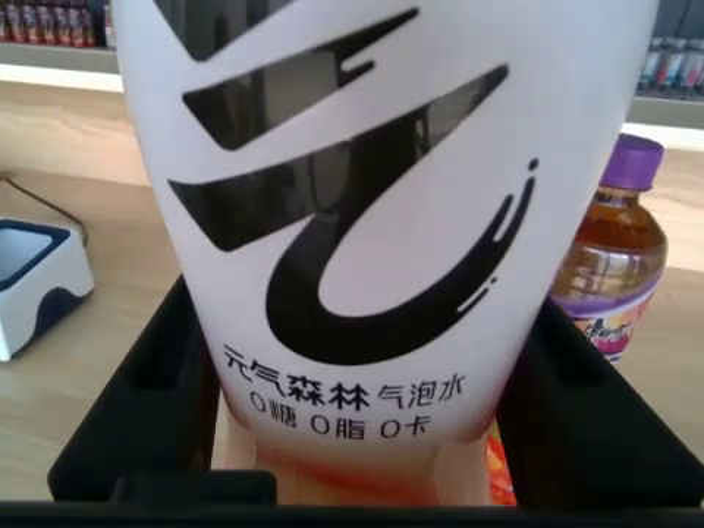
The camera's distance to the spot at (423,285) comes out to 6.4 centimeters.
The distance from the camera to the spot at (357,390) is 7.4 centimeters.
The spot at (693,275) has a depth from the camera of 51.5 centimeters.
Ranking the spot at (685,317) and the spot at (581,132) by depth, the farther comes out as the spot at (685,317).
